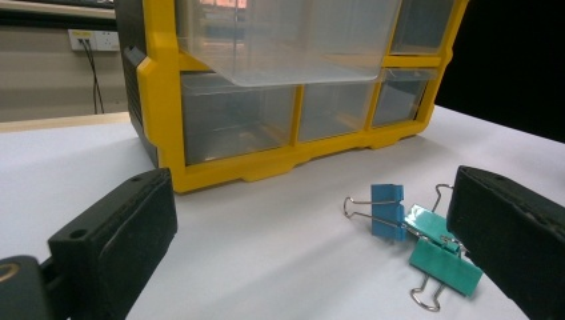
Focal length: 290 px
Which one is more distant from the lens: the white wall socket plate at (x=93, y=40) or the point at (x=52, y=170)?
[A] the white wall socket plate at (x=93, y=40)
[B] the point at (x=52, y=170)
A
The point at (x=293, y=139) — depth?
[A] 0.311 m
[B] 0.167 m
A
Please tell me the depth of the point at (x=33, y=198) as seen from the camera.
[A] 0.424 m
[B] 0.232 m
B
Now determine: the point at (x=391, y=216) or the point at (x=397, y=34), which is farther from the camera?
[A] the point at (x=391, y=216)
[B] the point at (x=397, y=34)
B
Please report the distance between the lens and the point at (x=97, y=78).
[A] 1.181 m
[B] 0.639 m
A
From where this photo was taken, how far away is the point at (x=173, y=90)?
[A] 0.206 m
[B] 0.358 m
A
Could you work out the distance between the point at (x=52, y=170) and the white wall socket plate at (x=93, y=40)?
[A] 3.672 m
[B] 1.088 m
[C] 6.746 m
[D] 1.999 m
B
